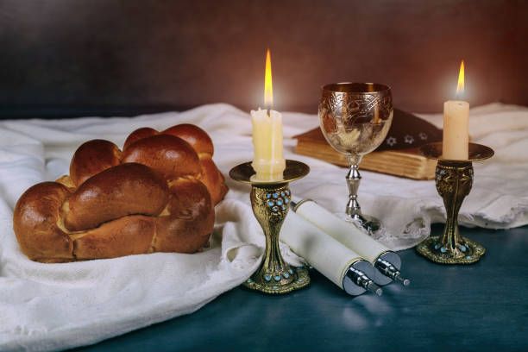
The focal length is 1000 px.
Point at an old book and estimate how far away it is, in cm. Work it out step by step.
Position in the image: (370, 160)
Endpoints: (298, 143), (434, 169)
Apparent span = sqrt((434 - 298)^2 + (169 - 143)^2) = 138 px
Physical span: about 16.0 cm
Depth = focal length * physical span / apparent span = 1000 * 16.0 / 138 = 115.9 cm
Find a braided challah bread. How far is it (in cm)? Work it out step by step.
Position in the image: (125, 198)
Endpoints: (15, 233), (218, 171)
Apparent span = sqrt((218 - 15)^2 + (233 - 171)^2) = 212 px
Physical span: about 18.2 cm
Depth = focal length * physical span / apparent span = 1000 * 18.2 / 212 = 85.8 cm
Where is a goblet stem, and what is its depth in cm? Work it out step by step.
Position in the image: (353, 198)
Endpoints: (348, 156), (369, 234)
Apparent span = sqrt((369 - 348)^2 + (234 - 156)^2) = 81 px
Physical span: about 7.8 cm
Depth = focal length * physical span / apparent span = 1000 * 7.8 / 81 = 96.3 cm
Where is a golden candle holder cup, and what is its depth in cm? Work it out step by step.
Position in the image: (271, 225)
Endpoints: (248, 161), (279, 292)
Apparent span = sqrt((279 - 248)^2 + (292 - 161)^2) = 135 px
Physical span: about 11.1 cm
Depth = focal length * physical span / apparent span = 1000 * 11.1 / 135 = 82.2 cm
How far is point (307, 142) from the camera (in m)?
1.237
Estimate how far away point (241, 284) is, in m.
0.852
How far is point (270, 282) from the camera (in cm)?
84.9
